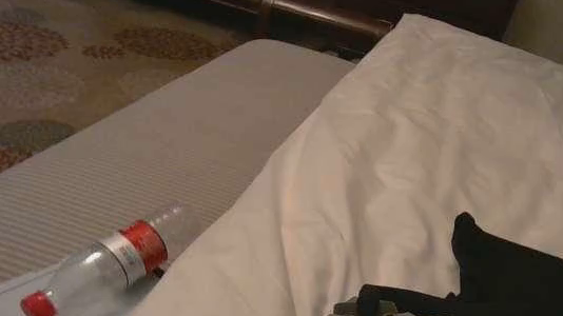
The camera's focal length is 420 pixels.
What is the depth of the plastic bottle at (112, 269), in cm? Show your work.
Physical size ≈ 6.3 cm
Edge pixels: (97, 242), (124, 290)
Size in pixels = √((124 − 97)² + (290 − 242)²) = 55 px
Distance from the camera = focal length × physical size ÷ size in pixels = 420 × 6.3 ÷ 55 = 48.1 cm
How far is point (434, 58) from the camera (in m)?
1.031
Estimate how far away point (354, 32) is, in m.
1.440
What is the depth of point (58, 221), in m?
0.581
